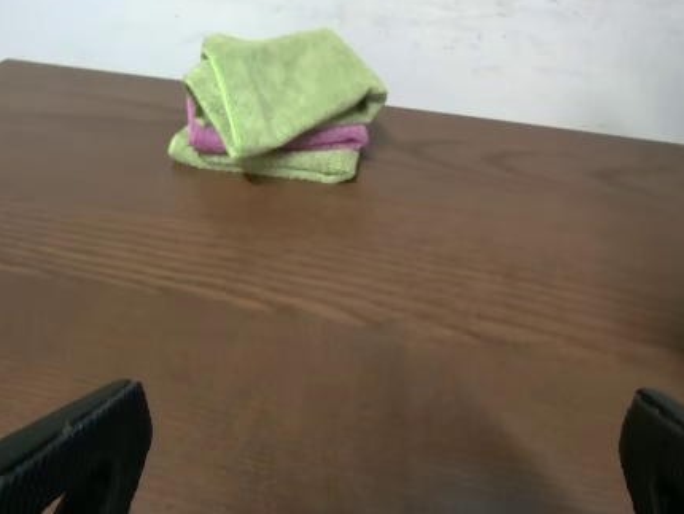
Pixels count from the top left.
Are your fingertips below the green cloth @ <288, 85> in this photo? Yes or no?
yes
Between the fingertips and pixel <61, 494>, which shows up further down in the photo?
pixel <61, 494>
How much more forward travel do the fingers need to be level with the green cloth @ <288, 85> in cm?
38.6 centimetres
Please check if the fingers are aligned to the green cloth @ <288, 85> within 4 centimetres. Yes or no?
no
